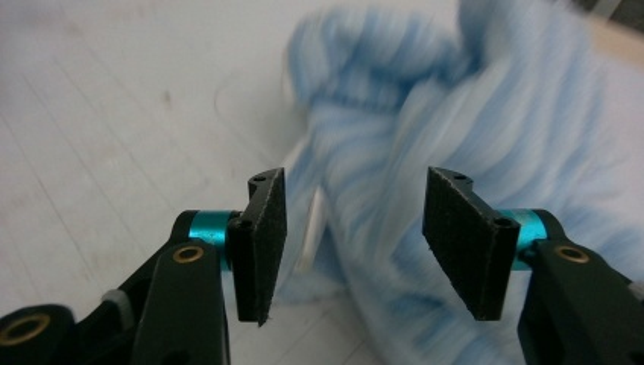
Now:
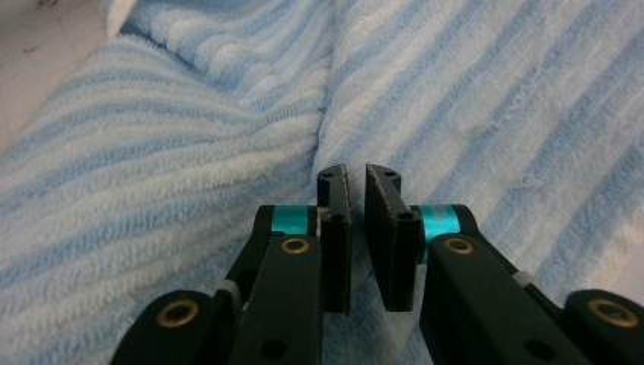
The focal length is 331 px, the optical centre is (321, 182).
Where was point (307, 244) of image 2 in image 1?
on the gripper
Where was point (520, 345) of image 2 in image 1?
on the gripper
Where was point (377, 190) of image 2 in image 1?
on the gripper
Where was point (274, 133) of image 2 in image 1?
hidden
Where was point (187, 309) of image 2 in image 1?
on the gripper
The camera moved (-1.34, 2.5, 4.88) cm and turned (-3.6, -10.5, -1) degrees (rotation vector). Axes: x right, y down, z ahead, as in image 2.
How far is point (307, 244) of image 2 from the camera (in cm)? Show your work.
Same point in image 1: it moves with the camera, so can't triangulate
Depth by eye ≈ 7.0 cm
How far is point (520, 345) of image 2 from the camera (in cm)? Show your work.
Same point in image 1: it moves with the camera, so can't triangulate
Depth by eye ≈ 4.5 cm
